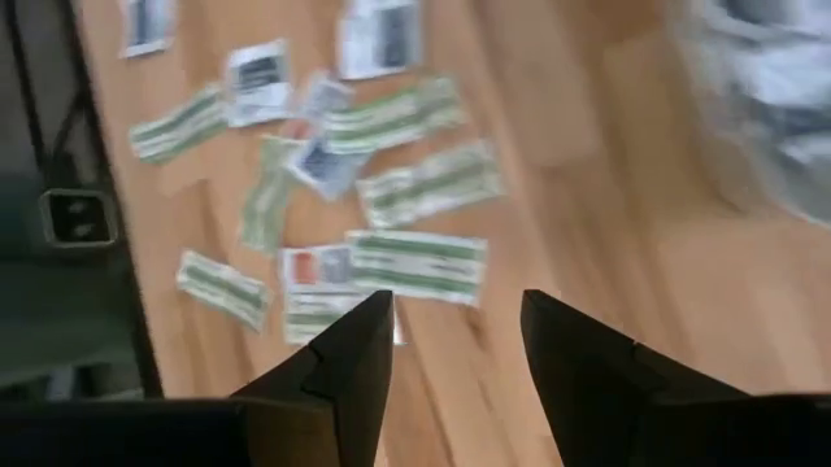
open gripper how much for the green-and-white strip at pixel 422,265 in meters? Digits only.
0.04

